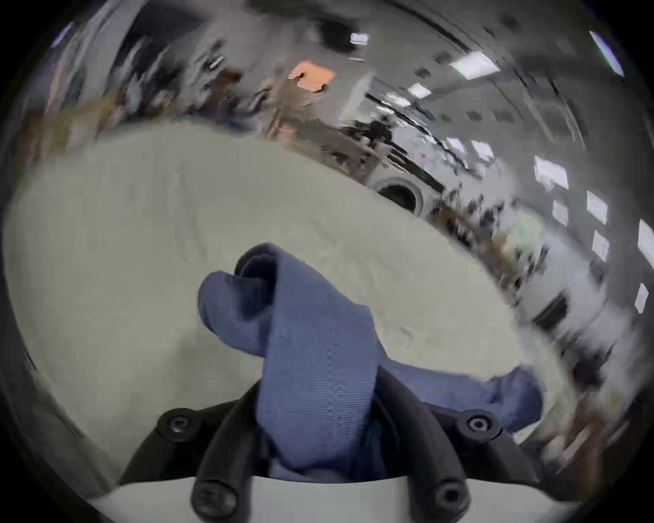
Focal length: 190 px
Pixel (320,269) lies at roughly 0.297 metres from the camera.
By my estimate, pixel (378,276) is 0.355 metres from the camera.
distance from pixel (320,269) to pixel (165,300) is roughly 0.215 metres
The range from the camera to pixel (165,300) is 0.152 metres.
The distance from the camera to pixel (469,245) comes out to 3.618 metres.
Pixel (368,171) has a depth from the camera of 1.355 metres.
